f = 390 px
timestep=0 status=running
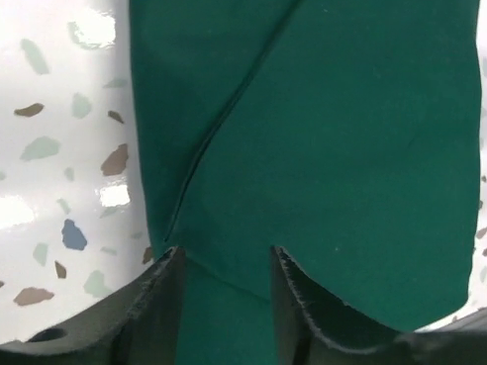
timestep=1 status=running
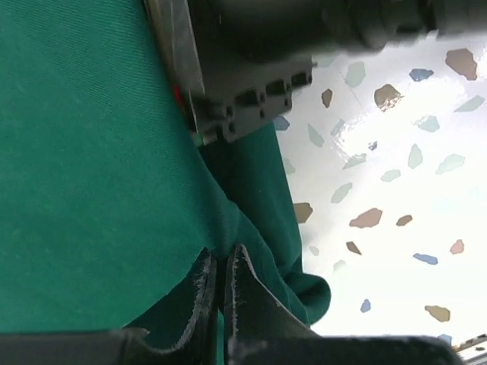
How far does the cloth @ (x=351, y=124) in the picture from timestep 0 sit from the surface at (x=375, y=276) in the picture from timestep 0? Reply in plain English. About 12cm.
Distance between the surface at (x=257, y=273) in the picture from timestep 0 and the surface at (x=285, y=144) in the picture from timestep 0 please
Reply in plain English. Close to 9cm.
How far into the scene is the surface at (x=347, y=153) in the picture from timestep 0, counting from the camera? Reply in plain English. It's roughly 27cm from the lens.
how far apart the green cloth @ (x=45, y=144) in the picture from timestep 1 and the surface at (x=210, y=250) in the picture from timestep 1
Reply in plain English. The distance is about 11cm.
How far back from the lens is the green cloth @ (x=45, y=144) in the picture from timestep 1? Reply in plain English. About 19cm.
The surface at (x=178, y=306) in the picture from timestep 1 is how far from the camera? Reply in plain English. 9cm.
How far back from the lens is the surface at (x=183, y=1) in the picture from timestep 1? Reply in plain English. Estimated at 10cm.
